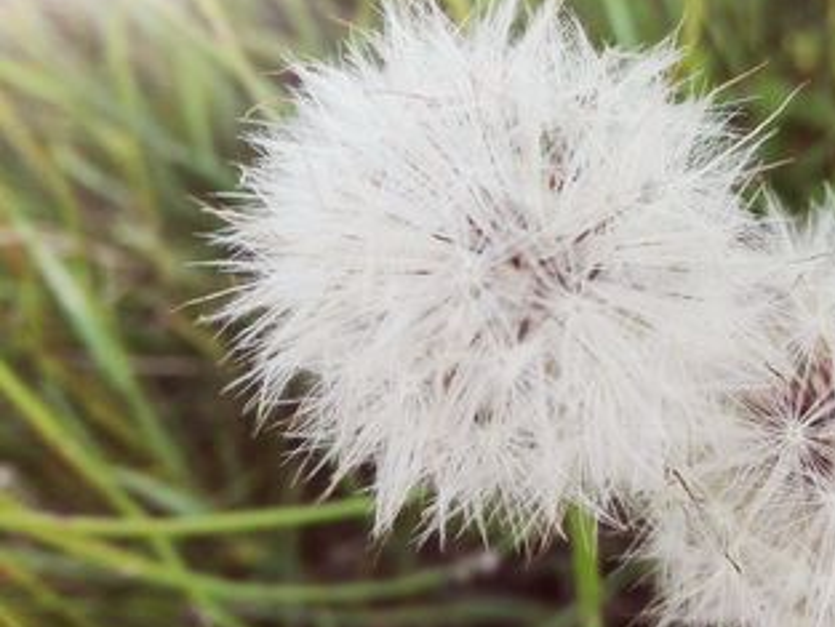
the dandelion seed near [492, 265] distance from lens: 17 centimeters
